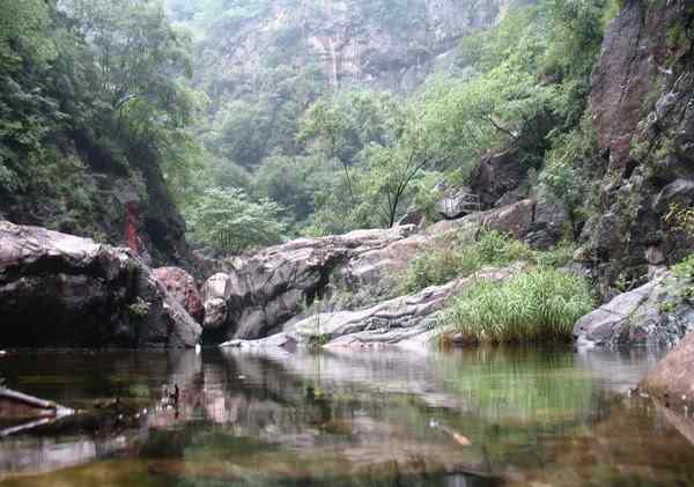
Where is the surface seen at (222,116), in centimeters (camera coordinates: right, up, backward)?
(-1251, 1280, -6266)

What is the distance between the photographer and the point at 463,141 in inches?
994

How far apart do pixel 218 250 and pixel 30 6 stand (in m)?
20.5

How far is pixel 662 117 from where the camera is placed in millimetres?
14531

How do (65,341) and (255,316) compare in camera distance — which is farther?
(255,316)

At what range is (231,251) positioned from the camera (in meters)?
36.3

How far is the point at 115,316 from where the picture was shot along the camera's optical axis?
1582 cm

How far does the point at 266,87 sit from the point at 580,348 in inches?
2322

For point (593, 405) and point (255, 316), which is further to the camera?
point (255, 316)

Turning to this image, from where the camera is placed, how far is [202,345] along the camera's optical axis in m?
24.5

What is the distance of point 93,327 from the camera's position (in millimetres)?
15336

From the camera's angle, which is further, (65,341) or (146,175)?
(146,175)

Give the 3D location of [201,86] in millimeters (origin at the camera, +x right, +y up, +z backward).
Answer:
(-16622, 18012, -71312)

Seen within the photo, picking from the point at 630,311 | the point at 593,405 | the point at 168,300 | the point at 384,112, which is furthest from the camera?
the point at 384,112

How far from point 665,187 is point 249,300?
52.8 feet

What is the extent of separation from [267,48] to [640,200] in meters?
67.7

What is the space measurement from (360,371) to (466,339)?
20.9 feet

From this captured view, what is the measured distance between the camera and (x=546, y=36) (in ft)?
92.2

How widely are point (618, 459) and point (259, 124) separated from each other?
58.7m

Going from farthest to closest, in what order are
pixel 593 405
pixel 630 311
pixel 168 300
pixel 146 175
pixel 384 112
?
pixel 384 112
pixel 146 175
pixel 168 300
pixel 630 311
pixel 593 405

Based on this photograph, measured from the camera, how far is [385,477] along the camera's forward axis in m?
2.32

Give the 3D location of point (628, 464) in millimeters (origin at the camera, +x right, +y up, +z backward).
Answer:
(1075, -843, -2377)

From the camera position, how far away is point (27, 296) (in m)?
13.7
